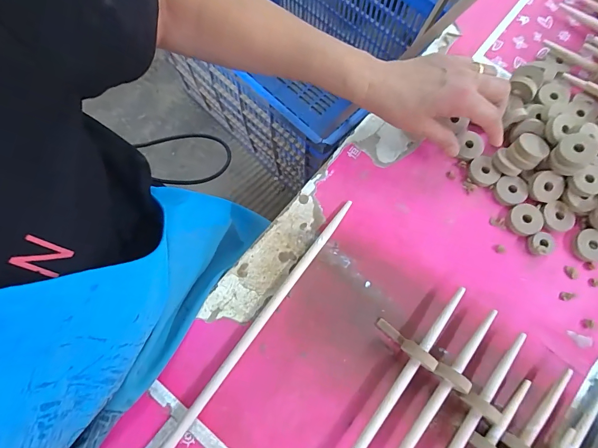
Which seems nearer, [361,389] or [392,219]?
[361,389]

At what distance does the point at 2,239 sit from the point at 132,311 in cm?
11.0

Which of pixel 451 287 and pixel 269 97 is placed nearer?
pixel 451 287

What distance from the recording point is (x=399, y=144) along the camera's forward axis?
41.9 cm

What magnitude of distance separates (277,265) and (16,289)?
0.799ft

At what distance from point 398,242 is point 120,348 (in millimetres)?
282

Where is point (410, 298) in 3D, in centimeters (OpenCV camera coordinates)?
(11.8, 7.8, 37.2)

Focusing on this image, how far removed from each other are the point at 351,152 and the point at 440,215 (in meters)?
0.12

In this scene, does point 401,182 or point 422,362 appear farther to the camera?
point 401,182

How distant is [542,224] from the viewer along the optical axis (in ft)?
1.27

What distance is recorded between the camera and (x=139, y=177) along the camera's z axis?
1.078 feet

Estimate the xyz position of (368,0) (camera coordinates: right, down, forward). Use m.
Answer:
(0.180, -0.581, 0.914)

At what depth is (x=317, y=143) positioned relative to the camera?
707 mm

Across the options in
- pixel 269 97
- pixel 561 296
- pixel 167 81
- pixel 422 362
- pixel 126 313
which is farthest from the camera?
pixel 167 81

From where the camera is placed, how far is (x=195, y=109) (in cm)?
116.6

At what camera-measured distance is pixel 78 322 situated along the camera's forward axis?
210mm

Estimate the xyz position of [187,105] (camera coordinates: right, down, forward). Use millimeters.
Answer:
(-371, -396, 1174)

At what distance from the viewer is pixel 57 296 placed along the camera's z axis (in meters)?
0.19

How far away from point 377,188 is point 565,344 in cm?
24.9

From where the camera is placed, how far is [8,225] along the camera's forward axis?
162 mm

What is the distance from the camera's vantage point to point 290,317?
369 millimetres

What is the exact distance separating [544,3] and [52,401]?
0.68 m

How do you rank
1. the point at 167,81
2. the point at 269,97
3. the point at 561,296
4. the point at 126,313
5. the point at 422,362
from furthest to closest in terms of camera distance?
the point at 167,81
the point at 269,97
the point at 561,296
the point at 422,362
the point at 126,313
